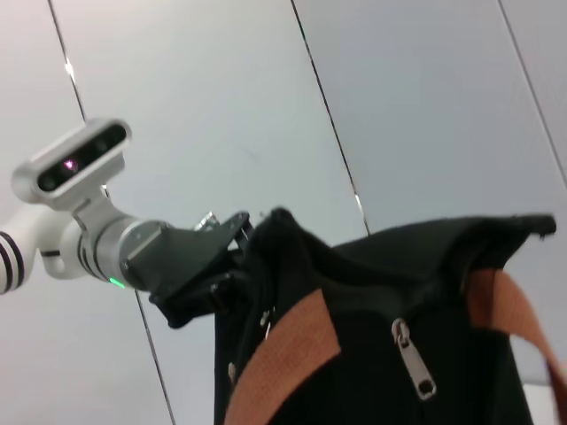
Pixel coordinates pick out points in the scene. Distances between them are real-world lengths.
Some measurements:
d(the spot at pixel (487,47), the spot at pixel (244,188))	0.419 m
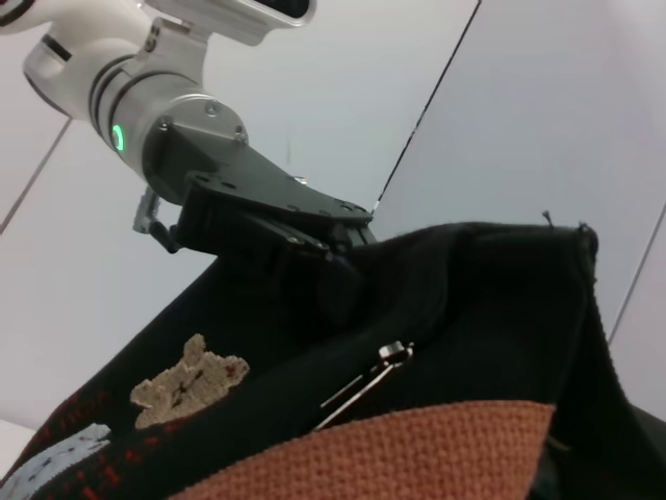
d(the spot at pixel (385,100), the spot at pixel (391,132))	0.046 m
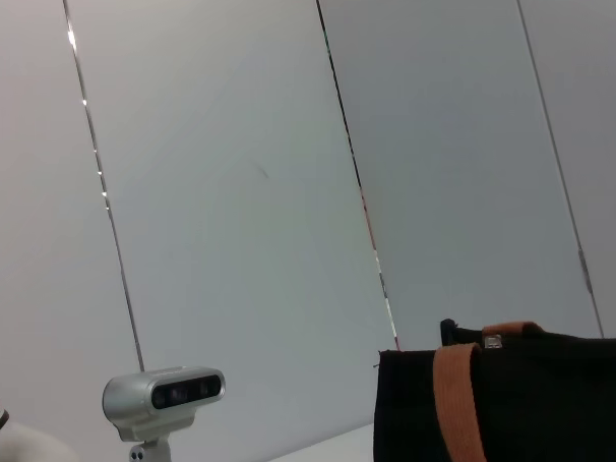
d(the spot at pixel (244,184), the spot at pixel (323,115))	0.186 m
